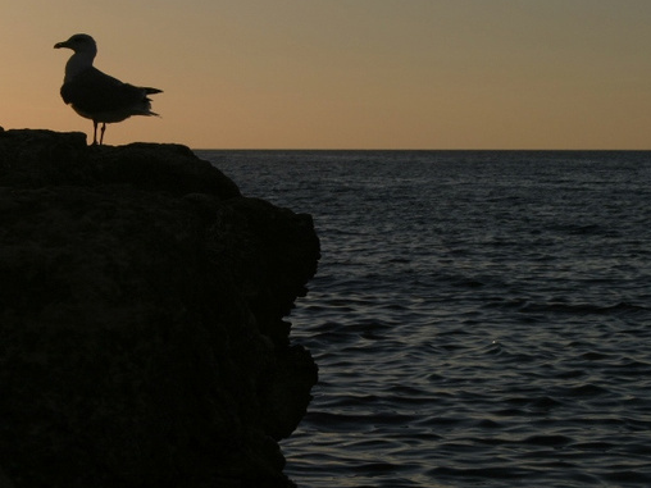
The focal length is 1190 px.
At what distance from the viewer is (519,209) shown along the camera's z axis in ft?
184

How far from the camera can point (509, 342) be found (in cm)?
1801

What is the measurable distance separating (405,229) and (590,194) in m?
35.6

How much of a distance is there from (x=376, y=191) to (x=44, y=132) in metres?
69.7

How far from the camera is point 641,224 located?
45.5 metres

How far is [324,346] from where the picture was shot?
1765cm

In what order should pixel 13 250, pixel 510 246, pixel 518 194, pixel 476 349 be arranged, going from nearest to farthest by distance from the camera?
1. pixel 13 250
2. pixel 476 349
3. pixel 510 246
4. pixel 518 194

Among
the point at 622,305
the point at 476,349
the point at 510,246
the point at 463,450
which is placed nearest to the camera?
the point at 463,450

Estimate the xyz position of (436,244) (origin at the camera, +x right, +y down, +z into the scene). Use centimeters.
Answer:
(336, 0, 3593)

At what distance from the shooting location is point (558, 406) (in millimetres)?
13347

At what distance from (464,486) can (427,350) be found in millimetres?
6959

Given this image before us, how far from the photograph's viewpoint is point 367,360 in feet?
53.6

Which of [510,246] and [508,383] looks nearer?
[508,383]

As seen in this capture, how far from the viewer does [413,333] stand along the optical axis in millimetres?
18813

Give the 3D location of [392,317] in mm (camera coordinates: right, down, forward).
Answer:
(1169, 1267, 20596)

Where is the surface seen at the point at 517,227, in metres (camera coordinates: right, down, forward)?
(7.10, -0.62, 43.77)

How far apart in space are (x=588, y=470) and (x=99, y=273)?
6.80 m

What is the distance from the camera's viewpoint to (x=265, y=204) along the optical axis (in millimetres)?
7536

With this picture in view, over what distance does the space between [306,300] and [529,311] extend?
4358 mm

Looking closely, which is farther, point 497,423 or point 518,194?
point 518,194

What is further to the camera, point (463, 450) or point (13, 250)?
point (463, 450)

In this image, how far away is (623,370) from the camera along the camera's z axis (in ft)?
51.6

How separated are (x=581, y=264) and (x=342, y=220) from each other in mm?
17865
